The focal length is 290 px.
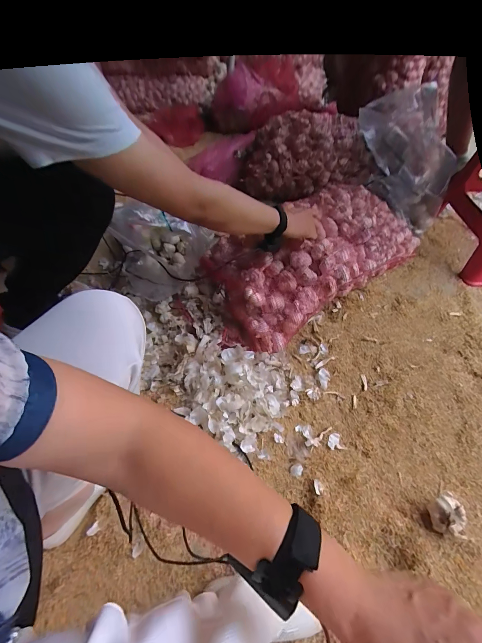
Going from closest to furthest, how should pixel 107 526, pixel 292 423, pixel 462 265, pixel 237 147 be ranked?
pixel 107 526
pixel 292 423
pixel 462 265
pixel 237 147

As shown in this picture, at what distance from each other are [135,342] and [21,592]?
270mm

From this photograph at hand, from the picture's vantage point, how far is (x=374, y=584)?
21.3 centimetres

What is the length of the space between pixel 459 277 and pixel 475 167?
15.15 inches

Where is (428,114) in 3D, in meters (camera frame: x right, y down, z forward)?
(0.648, -0.714, 1.016)

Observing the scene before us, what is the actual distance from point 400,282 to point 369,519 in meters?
0.734

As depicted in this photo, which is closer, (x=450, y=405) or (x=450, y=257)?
(x=450, y=405)

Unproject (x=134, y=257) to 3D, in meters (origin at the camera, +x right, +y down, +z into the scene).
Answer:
(-0.339, -0.204, 0.938)

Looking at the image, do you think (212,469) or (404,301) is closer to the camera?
(212,469)

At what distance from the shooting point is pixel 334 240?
32.75 inches

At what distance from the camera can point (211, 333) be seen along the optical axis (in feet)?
2.709

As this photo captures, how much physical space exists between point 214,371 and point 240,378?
6.9 cm

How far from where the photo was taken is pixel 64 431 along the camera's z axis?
8.24 inches

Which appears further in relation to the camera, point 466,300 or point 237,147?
point 237,147

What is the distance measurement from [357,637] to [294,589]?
0.153 feet

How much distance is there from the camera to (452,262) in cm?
104.7

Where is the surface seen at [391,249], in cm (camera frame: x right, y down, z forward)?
(45.7, -22.0, 89.6)

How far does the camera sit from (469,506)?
1.934 ft

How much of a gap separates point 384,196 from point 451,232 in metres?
0.302

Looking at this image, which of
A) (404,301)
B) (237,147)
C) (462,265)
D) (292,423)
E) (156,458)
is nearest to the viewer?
(156,458)

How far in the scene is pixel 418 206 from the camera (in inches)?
45.27

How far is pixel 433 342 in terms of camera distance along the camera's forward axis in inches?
33.27

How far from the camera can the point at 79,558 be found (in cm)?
55.8
